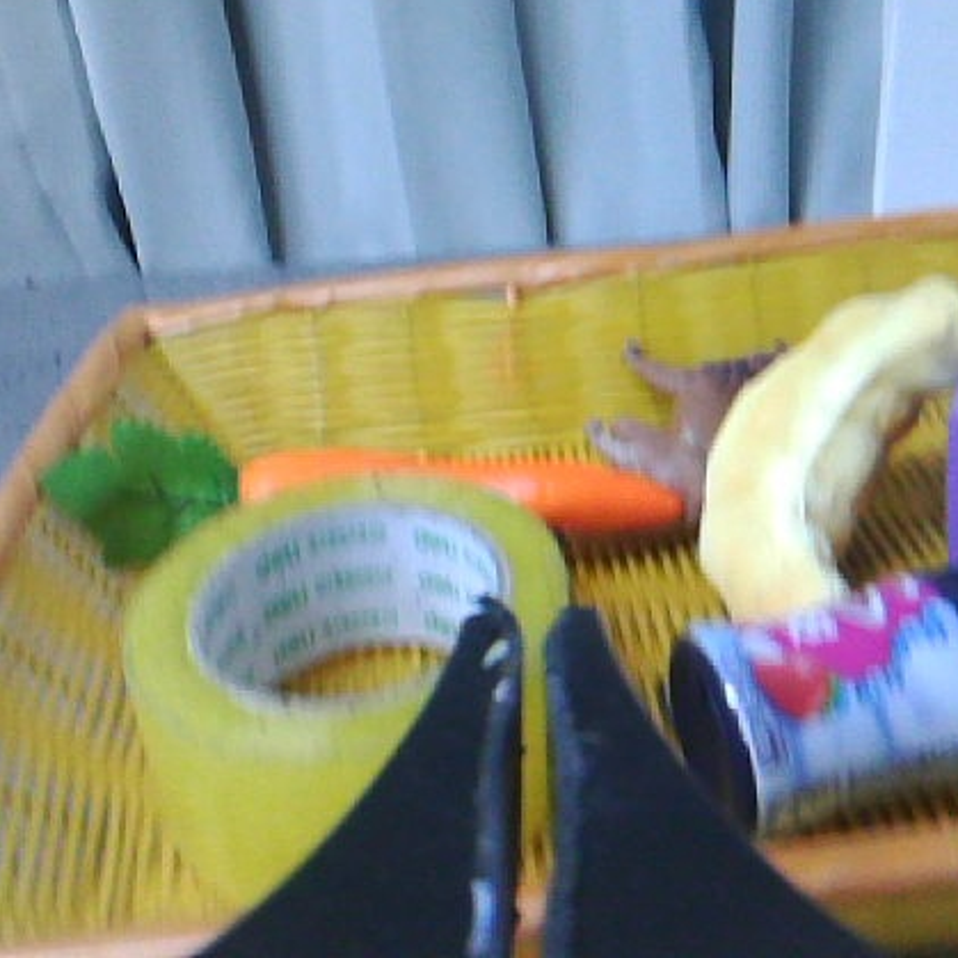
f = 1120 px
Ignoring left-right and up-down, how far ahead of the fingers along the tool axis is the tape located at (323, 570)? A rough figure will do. 7 inches
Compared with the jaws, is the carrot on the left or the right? right
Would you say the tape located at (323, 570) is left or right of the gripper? left
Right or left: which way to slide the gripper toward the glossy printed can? right
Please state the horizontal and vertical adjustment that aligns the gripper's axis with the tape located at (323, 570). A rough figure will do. 2 inches left, 4 inches down
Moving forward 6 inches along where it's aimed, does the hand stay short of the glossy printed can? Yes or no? no
